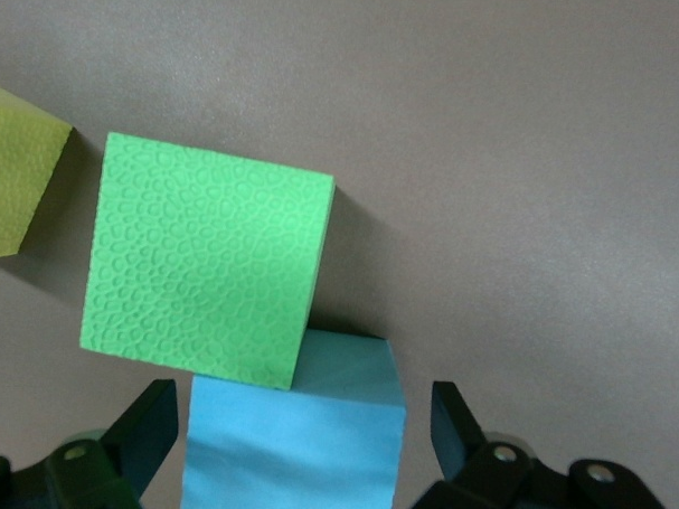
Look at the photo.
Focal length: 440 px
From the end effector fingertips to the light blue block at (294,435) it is 45 mm.
